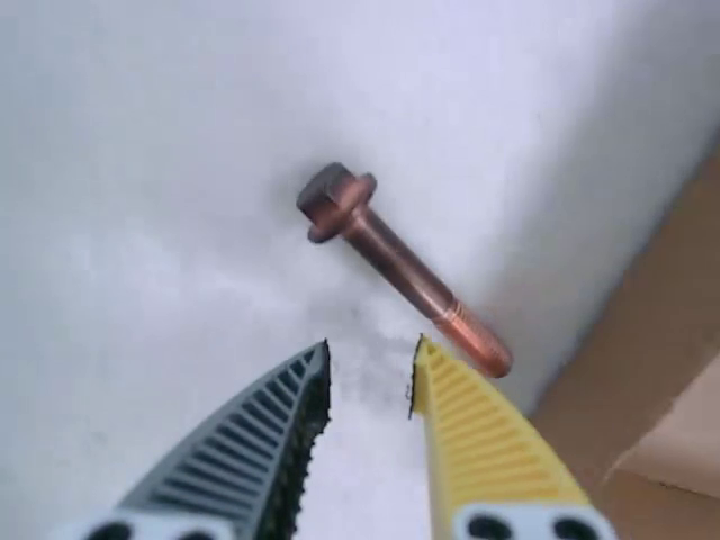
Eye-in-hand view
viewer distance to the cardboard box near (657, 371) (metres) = 0.109
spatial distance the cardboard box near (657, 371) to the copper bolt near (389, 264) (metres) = 0.061
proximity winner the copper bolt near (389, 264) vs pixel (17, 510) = copper bolt near (389, 264)
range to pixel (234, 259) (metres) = 0.124
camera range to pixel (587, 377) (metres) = 0.132
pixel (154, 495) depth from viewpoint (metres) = 0.083
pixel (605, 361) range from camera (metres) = 0.127
